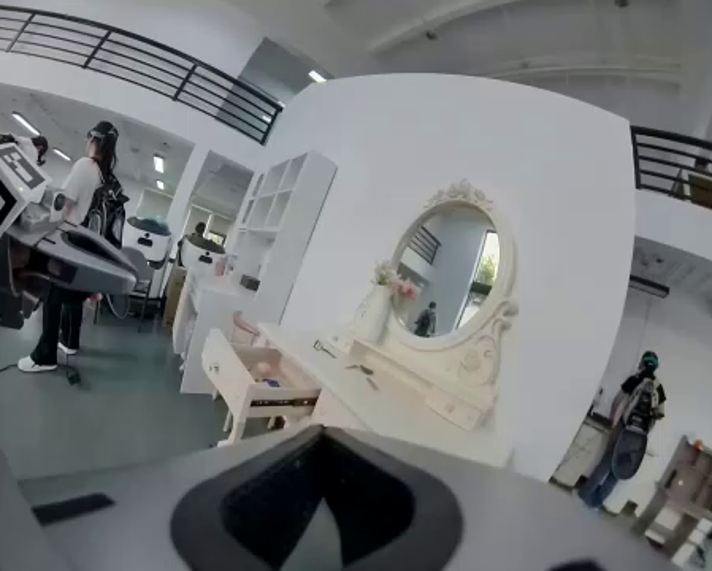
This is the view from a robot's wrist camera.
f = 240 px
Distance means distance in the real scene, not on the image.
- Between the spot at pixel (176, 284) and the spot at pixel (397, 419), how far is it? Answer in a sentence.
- Between the spot at pixel (397, 419) and the spot at pixel (176, 284), the distance is 262.2 centimetres.
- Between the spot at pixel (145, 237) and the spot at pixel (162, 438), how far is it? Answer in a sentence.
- Between the spot at pixel (162, 438) and the spot at pixel (145, 237), the distance is 207.8 centimetres.
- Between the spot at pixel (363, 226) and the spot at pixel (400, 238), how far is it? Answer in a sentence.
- Between the spot at pixel (400, 238) and the spot at pixel (363, 226), the distance is 31.2 centimetres.
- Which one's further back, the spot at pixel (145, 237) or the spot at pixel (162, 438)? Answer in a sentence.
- From the camera's viewpoint, the farther of the spot at pixel (145, 237) and the spot at pixel (162, 438) is the spot at pixel (145, 237).
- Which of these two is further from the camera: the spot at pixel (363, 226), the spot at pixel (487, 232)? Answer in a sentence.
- Of the spot at pixel (363, 226) and the spot at pixel (487, 232), the more remote from the camera is the spot at pixel (363, 226).
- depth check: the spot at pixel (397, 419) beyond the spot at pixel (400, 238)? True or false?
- False.
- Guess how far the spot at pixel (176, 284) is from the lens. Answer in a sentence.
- The distance between the lens and the spot at pixel (176, 284) is 216.7 centimetres.
